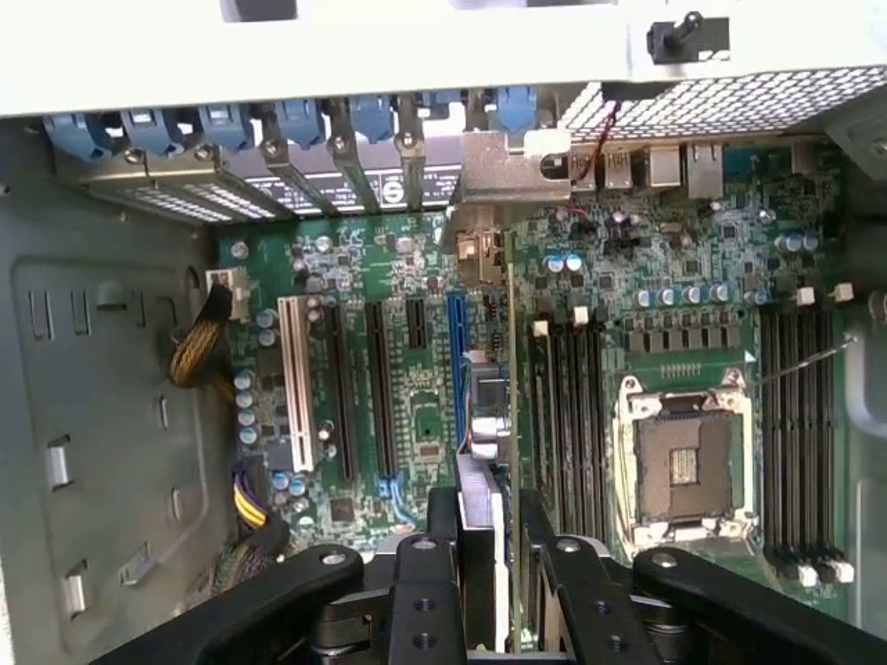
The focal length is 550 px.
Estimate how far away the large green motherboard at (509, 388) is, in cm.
28.7
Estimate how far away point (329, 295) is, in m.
0.275
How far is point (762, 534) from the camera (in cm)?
29.5
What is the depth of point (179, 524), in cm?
22.3
